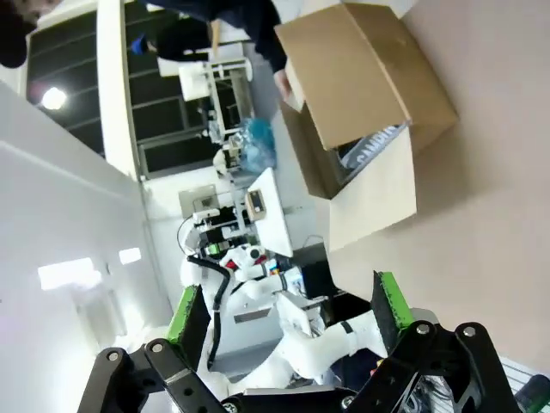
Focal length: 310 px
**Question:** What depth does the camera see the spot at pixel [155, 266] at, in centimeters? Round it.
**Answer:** 488 cm

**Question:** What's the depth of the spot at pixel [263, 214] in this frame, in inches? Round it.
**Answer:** 85 in

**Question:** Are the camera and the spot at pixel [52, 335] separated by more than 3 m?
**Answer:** No

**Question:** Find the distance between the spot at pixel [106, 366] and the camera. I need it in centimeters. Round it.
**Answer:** 9 cm

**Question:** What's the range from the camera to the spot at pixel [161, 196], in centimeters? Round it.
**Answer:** 522 cm

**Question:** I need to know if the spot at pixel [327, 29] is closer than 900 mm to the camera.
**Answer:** Yes

